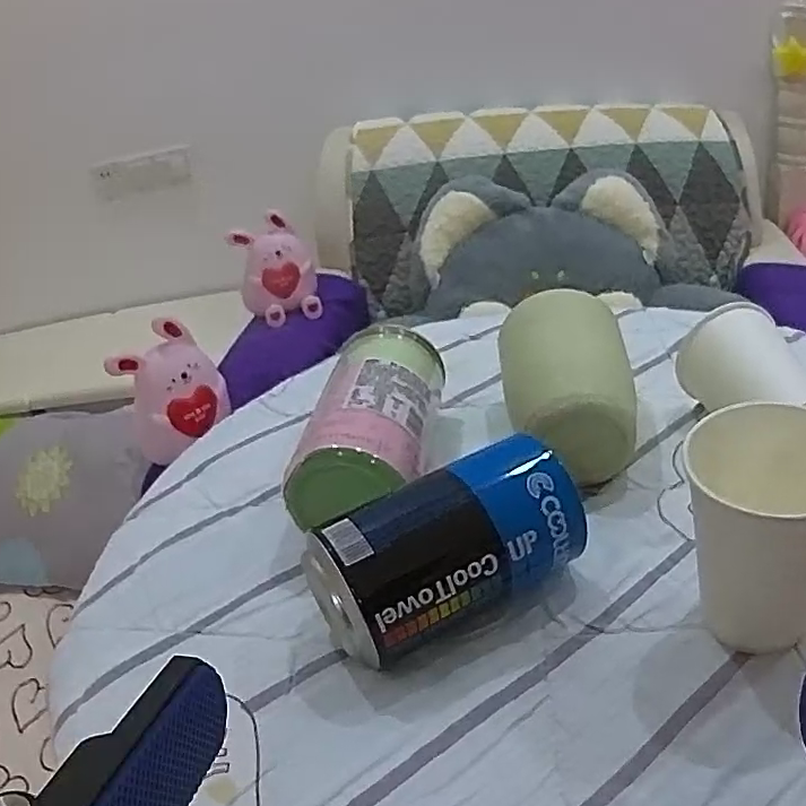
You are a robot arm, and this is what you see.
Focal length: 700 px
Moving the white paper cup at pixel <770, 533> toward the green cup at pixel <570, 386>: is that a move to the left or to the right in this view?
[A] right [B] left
B
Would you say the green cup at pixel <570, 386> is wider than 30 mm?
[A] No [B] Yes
B
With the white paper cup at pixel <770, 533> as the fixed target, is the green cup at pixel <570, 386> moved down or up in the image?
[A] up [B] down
B
